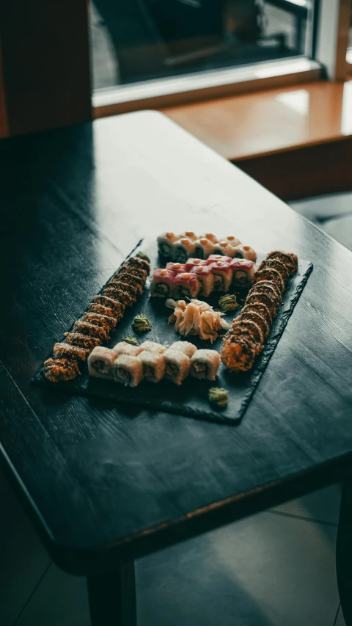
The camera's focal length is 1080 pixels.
(1) Estimate the distance between the camera and the table leg at (x=113, y=597). Answer in a sentence.
Solution: The depth is 1.174 meters.
(2) Estimate how far from the lens the rectangular slate plate is. Tell me briefly.
Solution: 1.246 meters.
(3) Estimate the distance that separates pixel (x=302, y=365) and the table leg at (x=113, y=597). Answer in a sentence.
Solution: My estimate is 0.343 meters.
